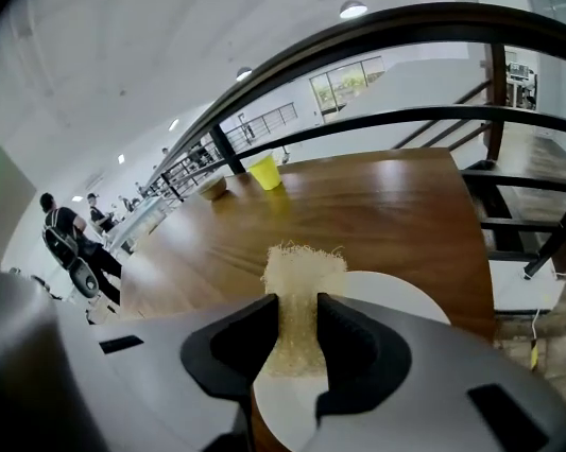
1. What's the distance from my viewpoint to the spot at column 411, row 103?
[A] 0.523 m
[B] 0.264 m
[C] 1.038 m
C
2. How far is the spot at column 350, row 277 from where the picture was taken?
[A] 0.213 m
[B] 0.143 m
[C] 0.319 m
B
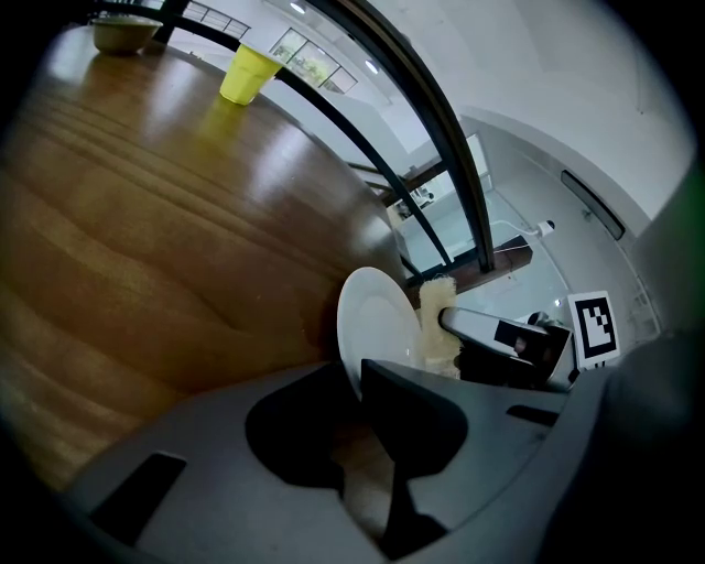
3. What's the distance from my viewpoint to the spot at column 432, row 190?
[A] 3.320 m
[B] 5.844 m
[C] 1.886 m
A
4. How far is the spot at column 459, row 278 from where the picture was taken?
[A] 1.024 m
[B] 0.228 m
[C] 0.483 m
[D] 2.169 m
A
